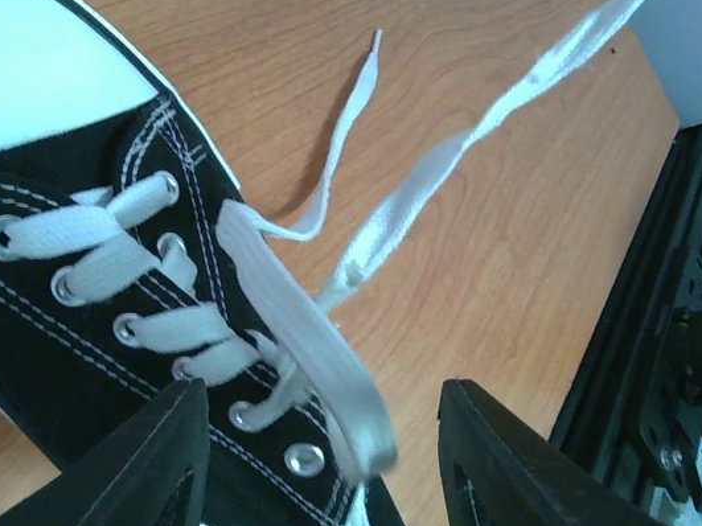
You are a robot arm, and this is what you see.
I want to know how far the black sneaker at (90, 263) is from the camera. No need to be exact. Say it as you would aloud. eleven centimetres
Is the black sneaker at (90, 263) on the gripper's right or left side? left
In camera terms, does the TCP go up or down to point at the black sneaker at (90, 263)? up
